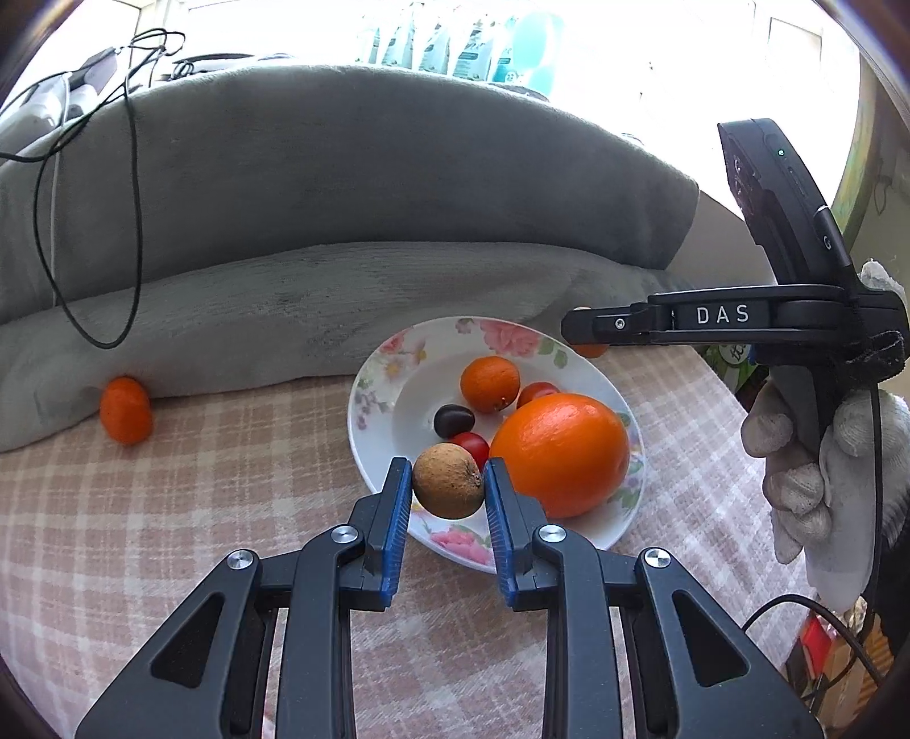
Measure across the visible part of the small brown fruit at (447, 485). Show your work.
Actual size ~ 2.6 cm
Edges: (441, 443), (453, 519)
Size in the image = sqrt((453 - 441)**2 + (519 - 443)**2) = 77 px
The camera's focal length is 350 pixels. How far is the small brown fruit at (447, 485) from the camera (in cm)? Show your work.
Depth = focal length * actual size / size in the image = 350 * 2.6 / 77 = 11.8 cm
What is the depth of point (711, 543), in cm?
18.2
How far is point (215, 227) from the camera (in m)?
0.172
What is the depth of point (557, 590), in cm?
6.3
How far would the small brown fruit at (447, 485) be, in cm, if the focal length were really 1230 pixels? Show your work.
Depth = focal length * actual size / size in the image = 1230 * 2.6 / 77 = 41.5 cm
